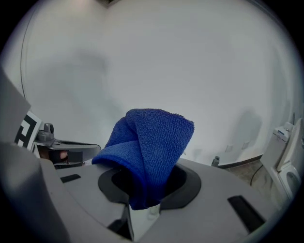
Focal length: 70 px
In this image, is pixel (199, 121) over 230 millimetres away from the camera? Write 1 for yes and 0 for no.
=> 1
How far from the camera would you say the cloth located at (152, 142) is? Use a full sentence.
=> From the lens, the cloth located at (152, 142) is about 73 millimetres away.
How far is pixel (148, 159) from where the picture was taken? Use a full sentence.
=> The distance from the camera to pixel (148, 159) is 68 millimetres.
Of the two, pixel (212, 105) and pixel (191, 130), which is closest to the camera? Use a full sentence.
=> Of pixel (212, 105) and pixel (191, 130), the shallower in depth is pixel (191, 130).
Say the depth of pixel (157, 103). Use a full sentence.
=> In this image, the depth of pixel (157, 103) is roughly 590 millimetres.
What's the distance from my viewpoint to pixel (179, 55)? Use a full sentence.
=> The distance between the lens and pixel (179, 55) is 409 millimetres.
